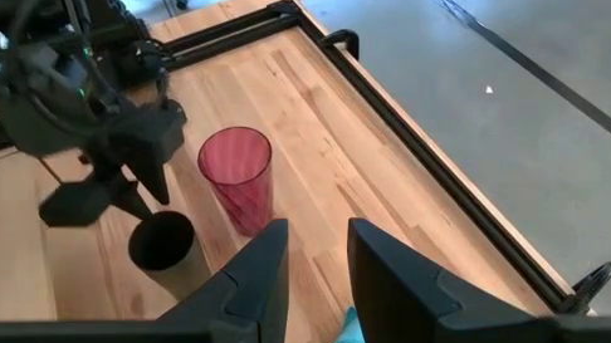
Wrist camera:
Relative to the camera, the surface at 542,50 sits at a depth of 2151 mm.
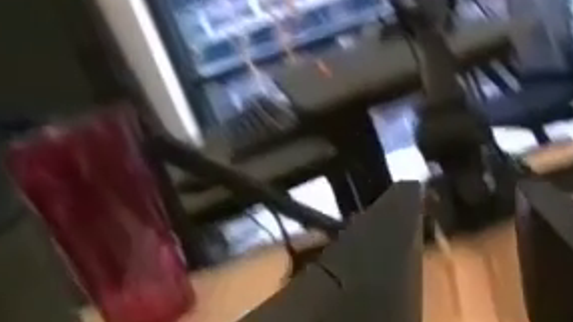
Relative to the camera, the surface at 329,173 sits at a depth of 1172 mm.
